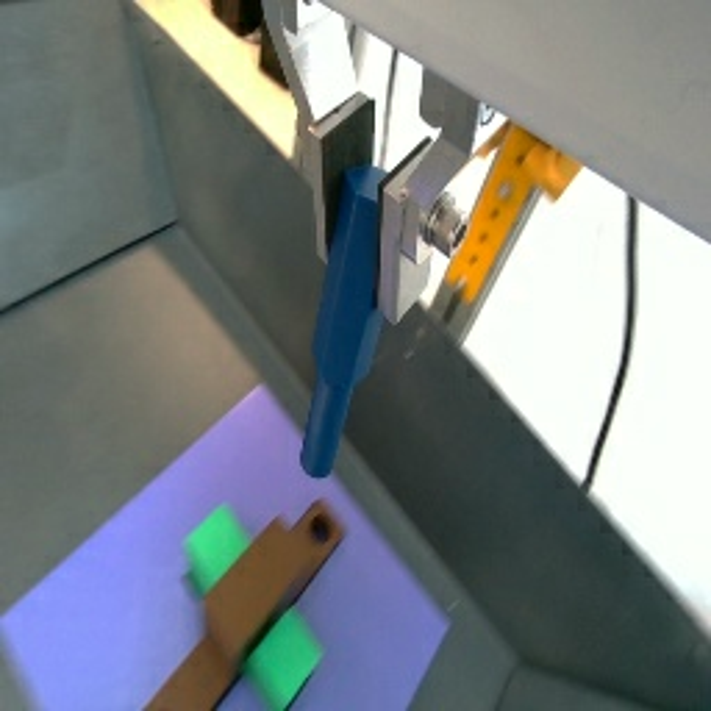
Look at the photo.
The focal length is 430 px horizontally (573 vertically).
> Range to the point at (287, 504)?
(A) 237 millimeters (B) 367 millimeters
(B)
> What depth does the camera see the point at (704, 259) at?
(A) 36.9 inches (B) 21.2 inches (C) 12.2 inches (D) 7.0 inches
(C)
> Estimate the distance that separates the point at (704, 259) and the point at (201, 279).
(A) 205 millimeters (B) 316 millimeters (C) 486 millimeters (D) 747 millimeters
(C)
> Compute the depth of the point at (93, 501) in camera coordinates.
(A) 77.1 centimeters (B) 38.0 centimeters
(B)
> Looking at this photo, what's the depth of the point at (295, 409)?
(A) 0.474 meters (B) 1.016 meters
(A)
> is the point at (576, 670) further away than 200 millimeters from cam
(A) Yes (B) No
(A)
